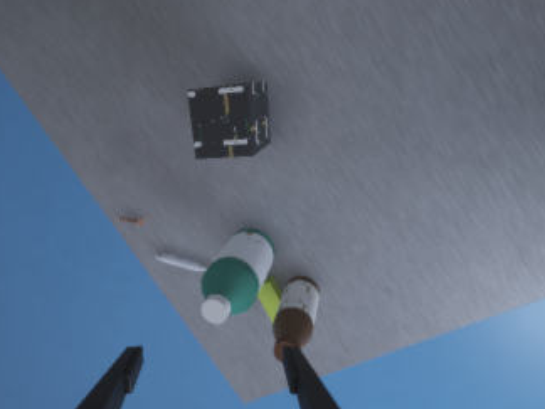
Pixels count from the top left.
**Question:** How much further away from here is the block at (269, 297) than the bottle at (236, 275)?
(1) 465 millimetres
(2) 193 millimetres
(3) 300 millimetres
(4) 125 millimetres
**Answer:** (4) 125 millimetres

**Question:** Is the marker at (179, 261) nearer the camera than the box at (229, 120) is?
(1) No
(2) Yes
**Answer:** (1) No

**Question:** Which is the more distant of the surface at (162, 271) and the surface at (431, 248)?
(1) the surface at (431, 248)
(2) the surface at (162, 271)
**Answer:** (2) the surface at (162, 271)

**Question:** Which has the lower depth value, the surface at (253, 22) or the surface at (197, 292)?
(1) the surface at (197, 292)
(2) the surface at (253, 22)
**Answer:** (2) the surface at (253, 22)

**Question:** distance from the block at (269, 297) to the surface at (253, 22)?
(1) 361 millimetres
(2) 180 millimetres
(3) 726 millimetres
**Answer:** (1) 361 millimetres

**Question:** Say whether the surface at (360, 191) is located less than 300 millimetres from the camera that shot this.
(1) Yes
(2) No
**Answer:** (2) No

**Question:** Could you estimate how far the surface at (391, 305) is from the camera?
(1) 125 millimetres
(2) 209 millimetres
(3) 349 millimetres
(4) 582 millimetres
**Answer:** (4) 582 millimetres

